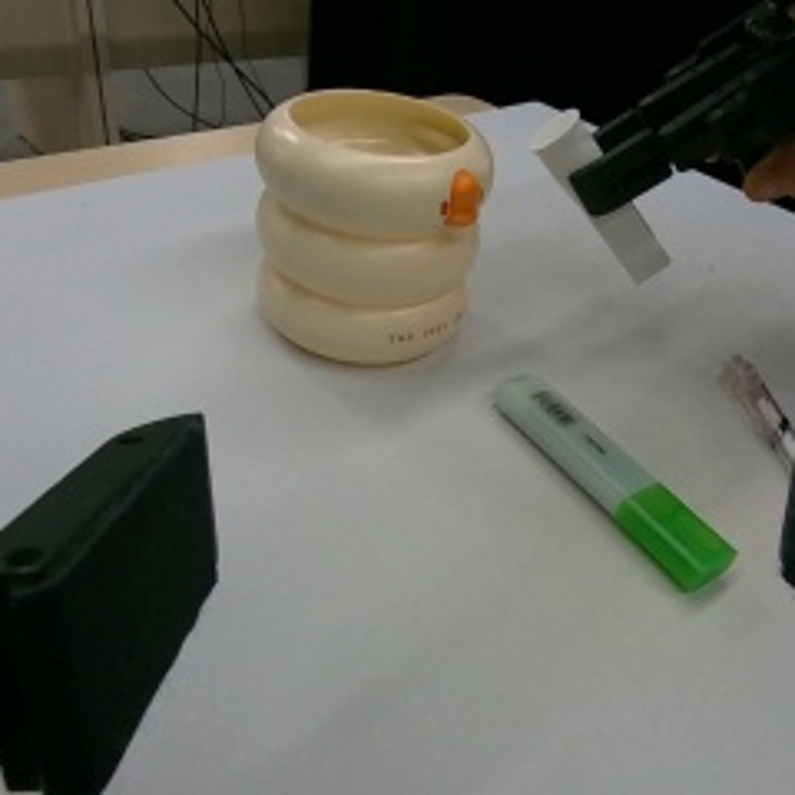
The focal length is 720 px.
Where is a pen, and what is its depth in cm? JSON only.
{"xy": [647, 508], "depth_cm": 27.0}
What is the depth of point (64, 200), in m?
0.412
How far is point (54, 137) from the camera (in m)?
1.782
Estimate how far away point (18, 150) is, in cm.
189.5
